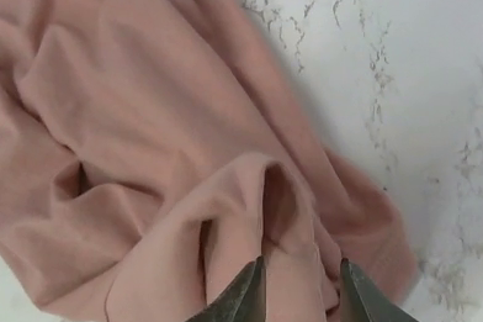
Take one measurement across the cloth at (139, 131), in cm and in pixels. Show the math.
Physical size ≈ 20.8 cm
Opposite edges: (6, 260), (252, 23)
Size in the image = sqrt((252 - 6)^2 + (260 - 23)^2) = 342 px
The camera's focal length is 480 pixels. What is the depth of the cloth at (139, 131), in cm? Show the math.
Depth = focal length * physical size / size in the image = 480 * 20.8 / 342 = 29.2 cm
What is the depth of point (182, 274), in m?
0.204
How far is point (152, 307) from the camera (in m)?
0.231
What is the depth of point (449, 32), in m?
0.266
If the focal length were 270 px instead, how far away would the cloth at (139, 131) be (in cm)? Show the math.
Depth = focal length * physical size / size in the image = 270 * 20.8 / 342 = 16.4 cm
